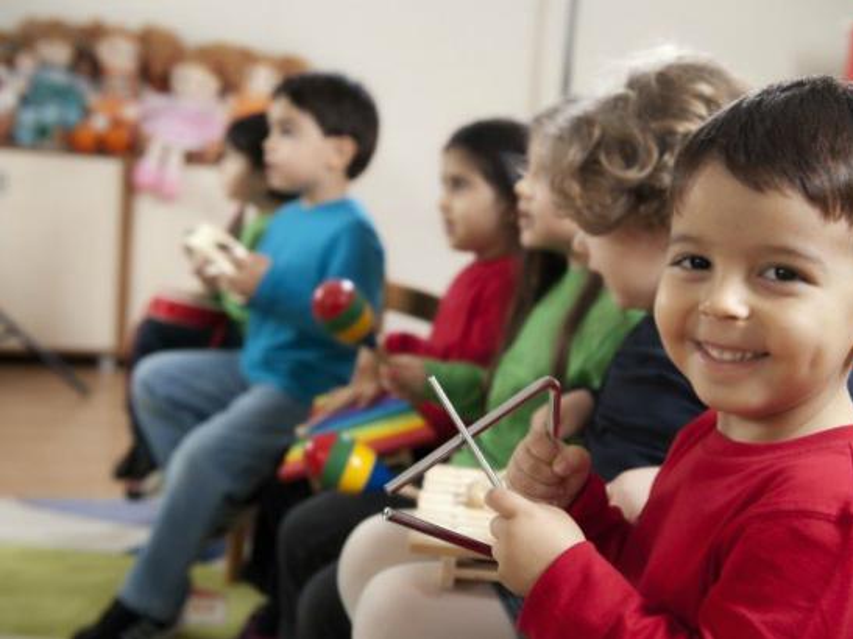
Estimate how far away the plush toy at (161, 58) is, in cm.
346.7
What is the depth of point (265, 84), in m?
3.521
